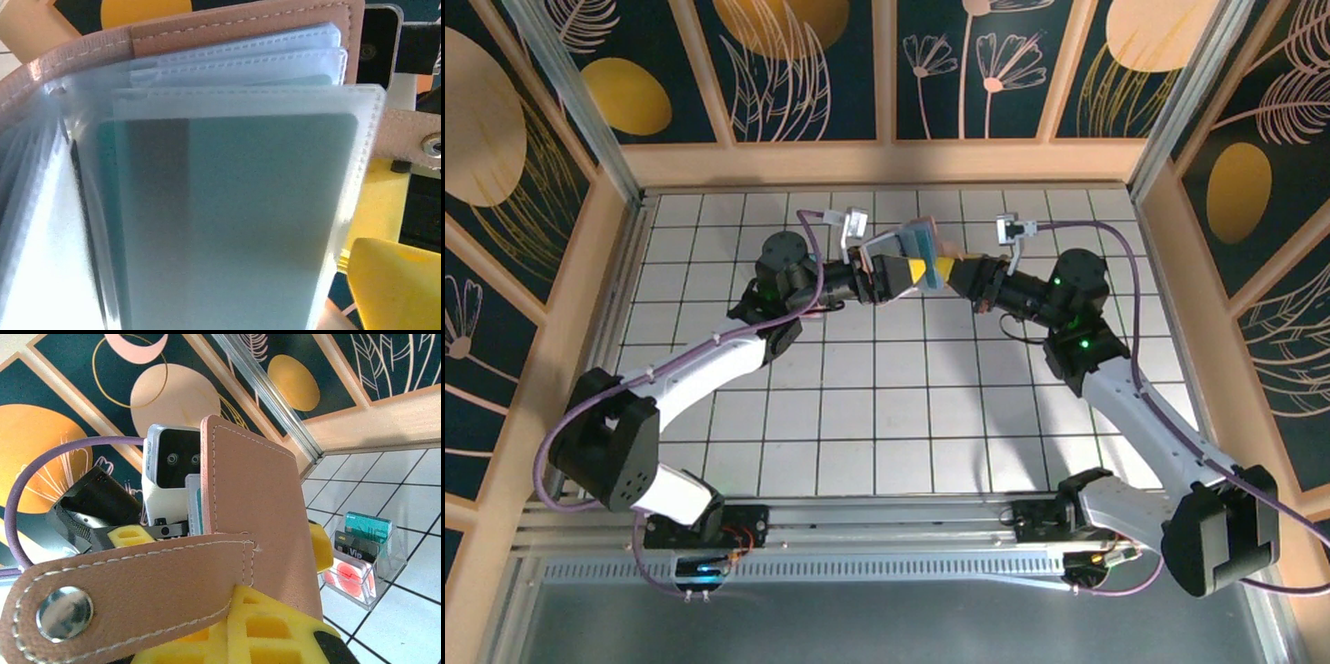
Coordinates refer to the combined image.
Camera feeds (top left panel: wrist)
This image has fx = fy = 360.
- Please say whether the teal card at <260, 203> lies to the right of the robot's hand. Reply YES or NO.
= YES
